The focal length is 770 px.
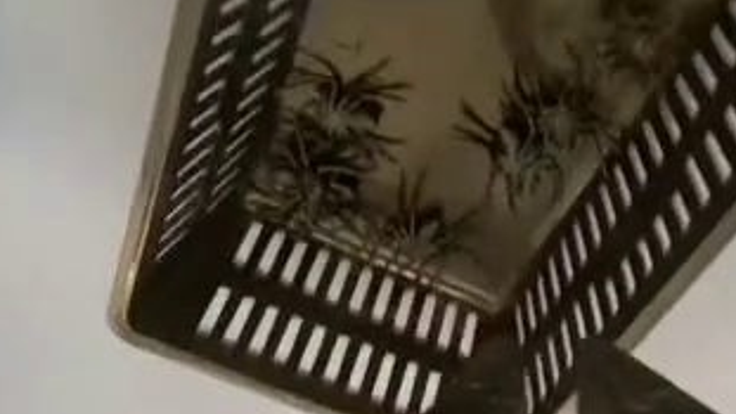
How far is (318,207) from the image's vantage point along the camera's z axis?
0.224 metres

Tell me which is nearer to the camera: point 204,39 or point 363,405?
point 204,39

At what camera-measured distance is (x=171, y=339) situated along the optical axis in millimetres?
193

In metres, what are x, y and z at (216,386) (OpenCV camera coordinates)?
(-0.056, 0.067, 0.291)

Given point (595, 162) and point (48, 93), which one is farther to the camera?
point (48, 93)

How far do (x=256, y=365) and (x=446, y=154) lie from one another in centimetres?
7.4

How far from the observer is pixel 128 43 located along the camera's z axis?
21.2 centimetres

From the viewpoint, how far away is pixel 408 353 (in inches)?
8.37

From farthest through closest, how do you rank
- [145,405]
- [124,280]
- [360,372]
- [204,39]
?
[145,405] → [360,372] → [124,280] → [204,39]

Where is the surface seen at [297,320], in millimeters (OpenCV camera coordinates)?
(-19, 31, 210)

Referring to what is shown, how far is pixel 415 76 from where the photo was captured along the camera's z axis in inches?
7.73

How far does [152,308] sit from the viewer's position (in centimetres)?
19.4

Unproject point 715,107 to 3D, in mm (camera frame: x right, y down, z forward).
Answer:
(73, -21, 155)

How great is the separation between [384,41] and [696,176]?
82mm

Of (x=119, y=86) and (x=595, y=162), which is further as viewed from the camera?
(x=119, y=86)

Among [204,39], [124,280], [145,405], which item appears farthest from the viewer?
[145,405]

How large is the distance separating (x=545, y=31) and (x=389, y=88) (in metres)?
0.042

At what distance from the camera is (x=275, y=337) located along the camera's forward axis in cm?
20.4

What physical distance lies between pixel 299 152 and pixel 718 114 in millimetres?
109

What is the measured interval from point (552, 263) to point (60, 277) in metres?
0.169

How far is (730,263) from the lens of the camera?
21.0 centimetres

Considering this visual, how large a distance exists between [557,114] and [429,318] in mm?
71

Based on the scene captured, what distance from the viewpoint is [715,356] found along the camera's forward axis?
232 millimetres
